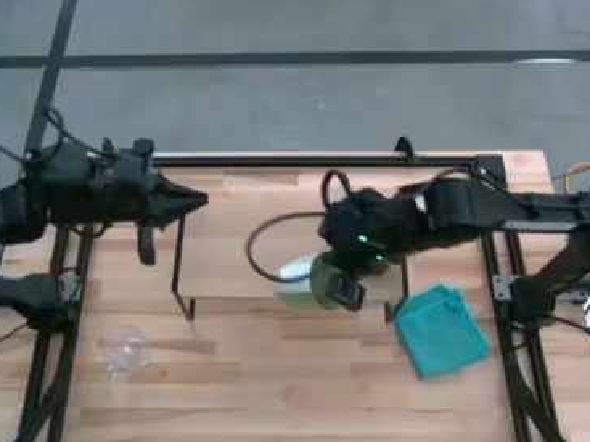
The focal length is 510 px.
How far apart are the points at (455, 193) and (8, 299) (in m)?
0.729
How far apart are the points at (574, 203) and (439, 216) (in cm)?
17.3
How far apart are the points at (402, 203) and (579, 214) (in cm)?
20.8
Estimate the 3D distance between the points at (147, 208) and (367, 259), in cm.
30.9
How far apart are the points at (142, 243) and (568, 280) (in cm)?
63.8
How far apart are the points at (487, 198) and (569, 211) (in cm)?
10.4
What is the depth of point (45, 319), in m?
0.916
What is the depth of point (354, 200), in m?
0.616
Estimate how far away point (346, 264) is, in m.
0.719
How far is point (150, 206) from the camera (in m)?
0.697
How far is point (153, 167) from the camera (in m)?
0.786
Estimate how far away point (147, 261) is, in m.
0.683
